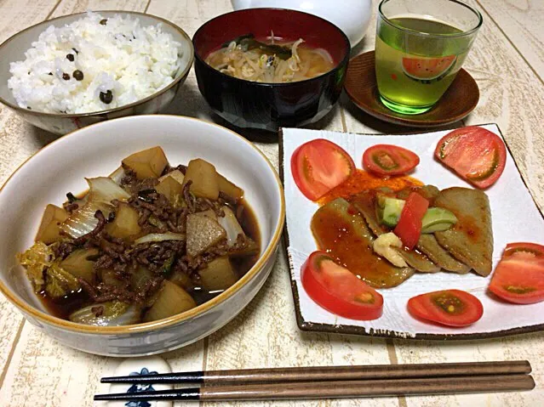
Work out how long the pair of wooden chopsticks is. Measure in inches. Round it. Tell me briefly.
About 9 in.
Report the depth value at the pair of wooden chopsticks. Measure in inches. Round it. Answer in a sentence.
The camera is 14 in from the pair of wooden chopsticks.
